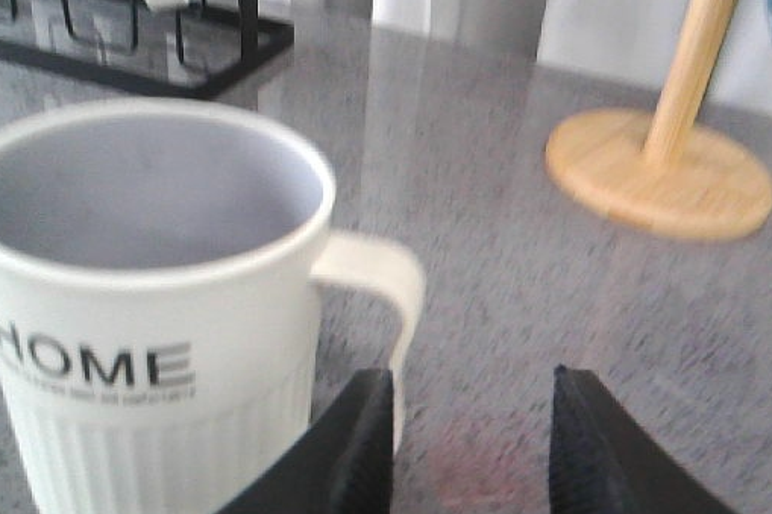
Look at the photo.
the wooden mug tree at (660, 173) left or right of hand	right
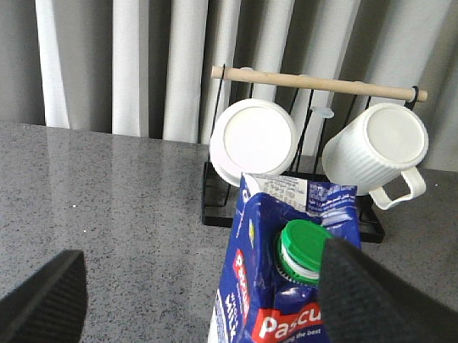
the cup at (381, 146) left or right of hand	right
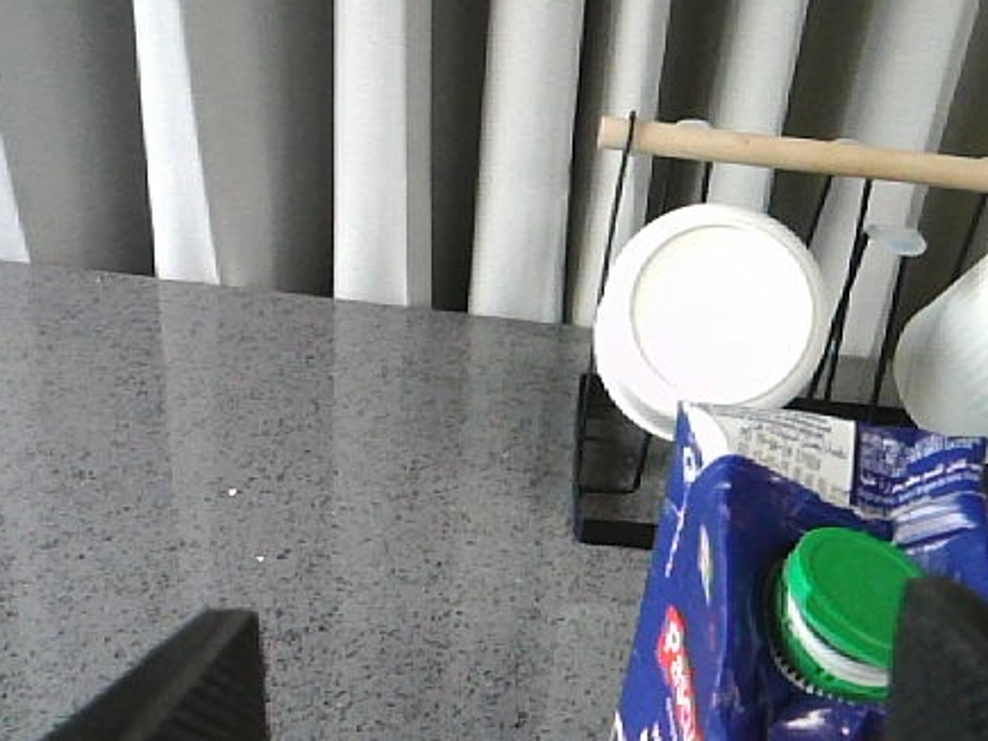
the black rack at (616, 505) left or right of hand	right
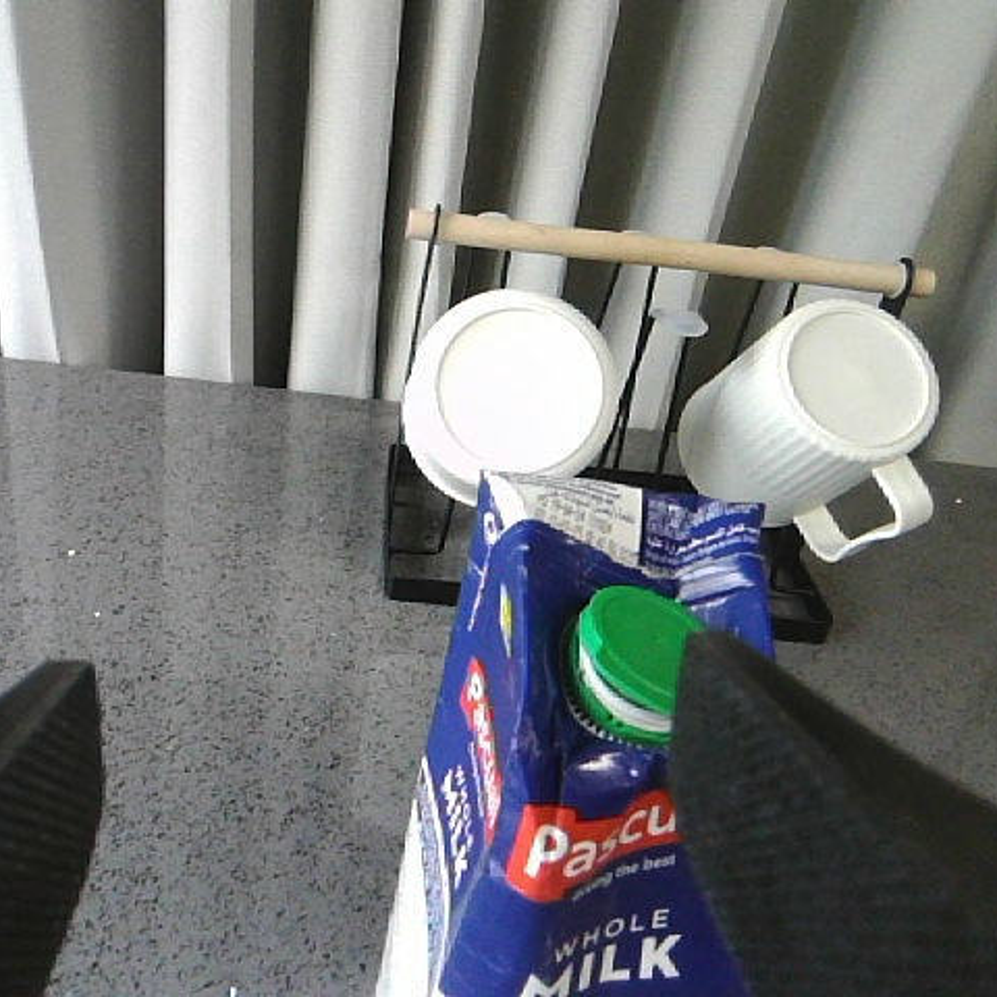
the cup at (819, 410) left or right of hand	right
